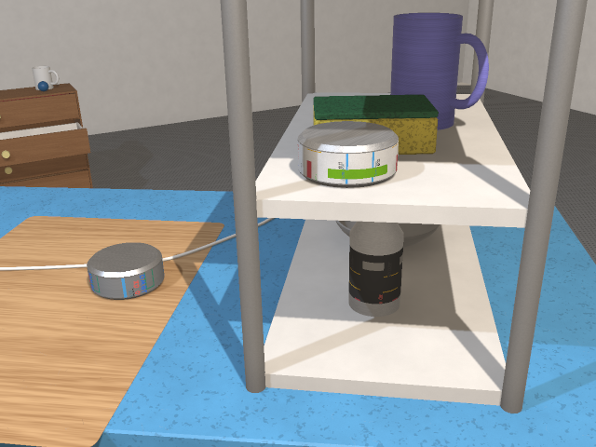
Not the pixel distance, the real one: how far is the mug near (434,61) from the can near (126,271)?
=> about 397 millimetres
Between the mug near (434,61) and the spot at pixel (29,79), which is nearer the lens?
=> the mug near (434,61)
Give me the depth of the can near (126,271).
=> about 689 millimetres
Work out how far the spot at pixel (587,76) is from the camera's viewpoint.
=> about 3994 millimetres
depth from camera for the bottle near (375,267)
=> about 609 millimetres
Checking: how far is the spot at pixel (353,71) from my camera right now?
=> about 4508 millimetres
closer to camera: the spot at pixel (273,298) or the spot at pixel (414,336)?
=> the spot at pixel (414,336)
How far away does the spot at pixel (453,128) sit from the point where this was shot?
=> about 657 millimetres
